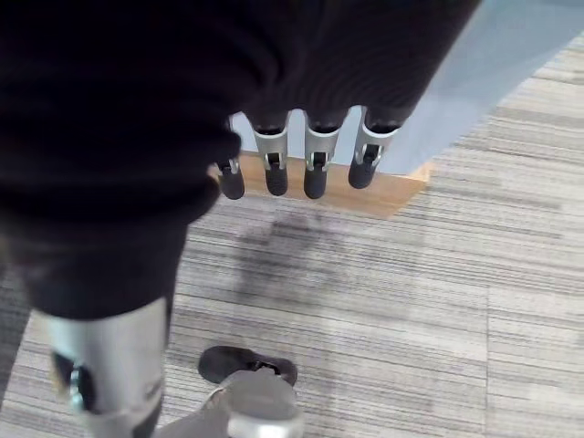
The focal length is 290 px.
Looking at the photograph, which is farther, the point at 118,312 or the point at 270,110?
the point at 270,110

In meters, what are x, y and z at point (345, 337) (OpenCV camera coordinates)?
(0.136, 0.204, 0.573)

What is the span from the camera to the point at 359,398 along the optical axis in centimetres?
55.2

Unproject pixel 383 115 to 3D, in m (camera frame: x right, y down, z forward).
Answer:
(0.038, -0.043, 0.103)

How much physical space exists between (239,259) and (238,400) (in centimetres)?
34.9

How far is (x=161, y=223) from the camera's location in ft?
0.202

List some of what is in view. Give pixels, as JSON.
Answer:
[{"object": "grey plastic box", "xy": [474, 82]}]

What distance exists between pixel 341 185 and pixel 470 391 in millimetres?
460

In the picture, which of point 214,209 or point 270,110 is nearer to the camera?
point 270,110

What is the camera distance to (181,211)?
0.065 m

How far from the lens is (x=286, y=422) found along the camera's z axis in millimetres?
260

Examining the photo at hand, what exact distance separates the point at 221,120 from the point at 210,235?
568mm

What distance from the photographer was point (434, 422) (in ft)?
1.756

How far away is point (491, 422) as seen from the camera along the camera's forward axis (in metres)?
0.531

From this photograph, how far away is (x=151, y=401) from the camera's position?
84 mm

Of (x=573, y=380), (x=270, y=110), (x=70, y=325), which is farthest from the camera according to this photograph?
(x=573, y=380)

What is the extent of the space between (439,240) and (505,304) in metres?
0.175

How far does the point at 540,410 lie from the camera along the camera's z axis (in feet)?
1.733
